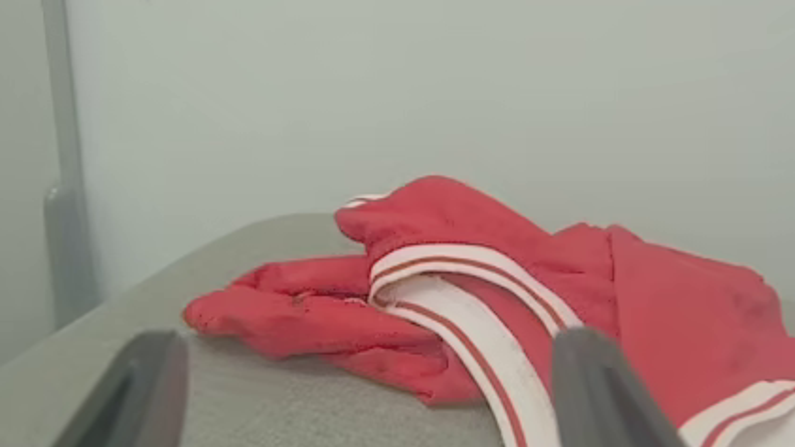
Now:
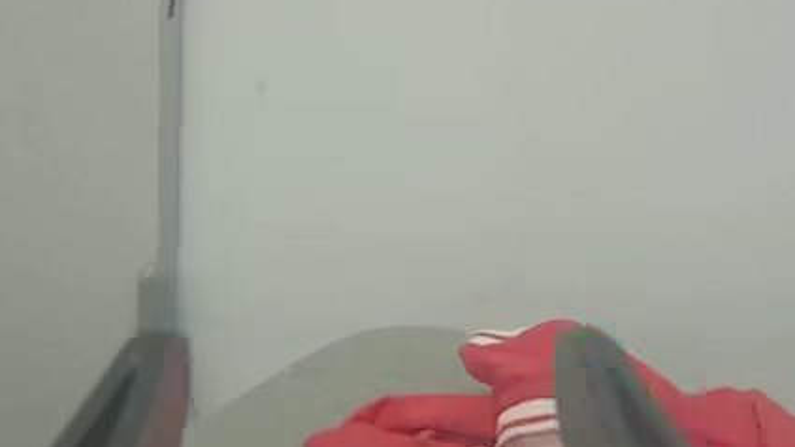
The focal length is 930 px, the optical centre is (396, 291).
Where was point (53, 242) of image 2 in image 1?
out of view
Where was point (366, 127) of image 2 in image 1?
[254, 23]
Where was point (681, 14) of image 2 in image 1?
out of view
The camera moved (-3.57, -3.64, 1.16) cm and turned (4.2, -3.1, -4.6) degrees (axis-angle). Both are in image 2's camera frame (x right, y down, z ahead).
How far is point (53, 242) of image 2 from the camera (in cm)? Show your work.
Match in image 1: out of view, so can't triangulate
Depth by eye ~ 80.9 cm
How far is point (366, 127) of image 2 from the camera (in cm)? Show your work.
Match in image 1: (254, 23)
Lens distortion: small
Corrected for the turn = (254, 23) rotated by (-4.2, 3.1, 4.6) degrees = (326, 89)
Parallax in x = 326 - 366 = -40 px
Pixels from centre = 326 - 396 = -70 px
Depth = (focal length * move right - pixels from centre * move ahead) / parallax = (930 * (-3.57) - (-70) * 1.16) / (-40) = (-3320.1 - (-81.2)) / (-40) = -3238.9 / (-40) = 81.0 cm
